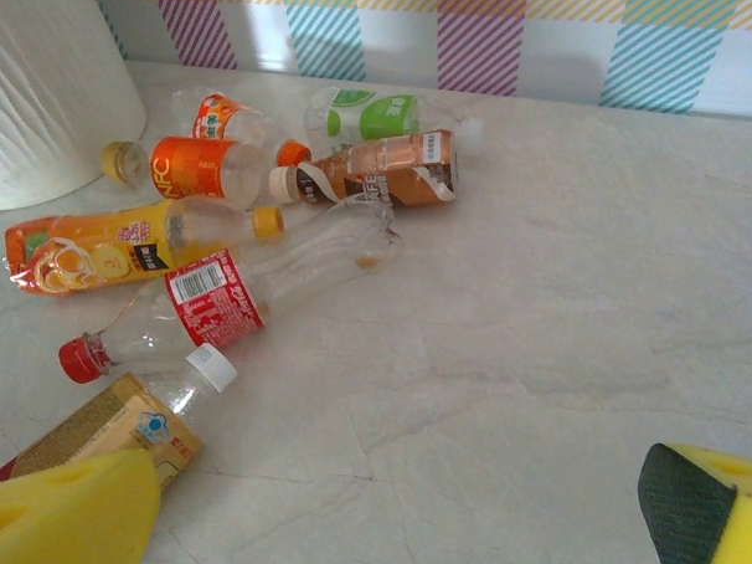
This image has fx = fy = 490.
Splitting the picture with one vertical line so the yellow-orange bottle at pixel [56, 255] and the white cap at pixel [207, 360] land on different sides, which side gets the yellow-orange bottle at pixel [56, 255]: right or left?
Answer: Left.
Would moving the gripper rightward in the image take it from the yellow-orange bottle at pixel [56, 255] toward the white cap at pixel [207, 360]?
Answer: Yes.
